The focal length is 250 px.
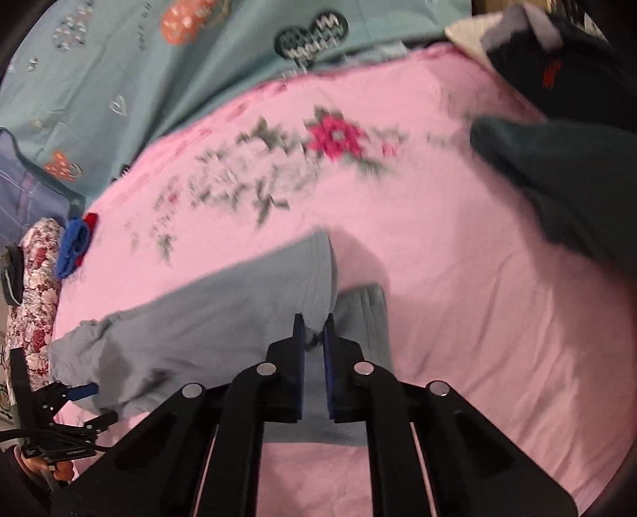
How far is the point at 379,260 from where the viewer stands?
0.603 feet

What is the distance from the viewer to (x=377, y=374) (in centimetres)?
7.4

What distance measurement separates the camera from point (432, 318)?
151 mm

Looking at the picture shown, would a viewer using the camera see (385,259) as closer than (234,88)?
Yes

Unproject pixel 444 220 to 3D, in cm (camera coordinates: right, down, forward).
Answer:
(11.1, -3.4, 18.8)

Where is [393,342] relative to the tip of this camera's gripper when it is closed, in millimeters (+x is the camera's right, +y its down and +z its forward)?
(51, 19, 22)

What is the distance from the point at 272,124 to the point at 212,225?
17.5 cm

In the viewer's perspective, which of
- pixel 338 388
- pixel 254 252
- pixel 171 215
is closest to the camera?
pixel 338 388

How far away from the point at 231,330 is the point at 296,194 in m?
0.142

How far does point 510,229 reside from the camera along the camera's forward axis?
16.7cm

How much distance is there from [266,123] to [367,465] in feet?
1.334

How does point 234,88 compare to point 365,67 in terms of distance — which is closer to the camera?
point 365,67

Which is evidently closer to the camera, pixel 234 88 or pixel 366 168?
pixel 366 168

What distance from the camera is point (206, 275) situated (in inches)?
9.00

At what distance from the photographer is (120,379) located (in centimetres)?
19.9

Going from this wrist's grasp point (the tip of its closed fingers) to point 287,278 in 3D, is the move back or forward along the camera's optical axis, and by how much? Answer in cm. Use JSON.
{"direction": "forward", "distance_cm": 5.9}

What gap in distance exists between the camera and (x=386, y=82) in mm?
296

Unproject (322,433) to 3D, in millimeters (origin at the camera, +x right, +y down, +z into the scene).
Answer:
(5, 111, 128)

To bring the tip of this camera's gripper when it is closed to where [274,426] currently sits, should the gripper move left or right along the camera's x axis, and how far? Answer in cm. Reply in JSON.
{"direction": "left", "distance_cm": 2.9}

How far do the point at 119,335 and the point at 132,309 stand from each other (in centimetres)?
4.2

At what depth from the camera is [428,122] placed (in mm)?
254

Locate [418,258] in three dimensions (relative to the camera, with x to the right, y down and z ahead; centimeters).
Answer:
(7.9, -0.1, 17.7)

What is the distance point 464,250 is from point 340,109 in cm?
24.4

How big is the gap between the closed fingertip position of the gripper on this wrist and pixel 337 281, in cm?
5.6

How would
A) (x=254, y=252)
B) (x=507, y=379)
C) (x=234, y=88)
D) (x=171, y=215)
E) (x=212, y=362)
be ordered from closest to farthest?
(x=507, y=379) < (x=212, y=362) < (x=254, y=252) < (x=171, y=215) < (x=234, y=88)

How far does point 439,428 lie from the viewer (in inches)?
1.97

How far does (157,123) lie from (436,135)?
20.68 inches
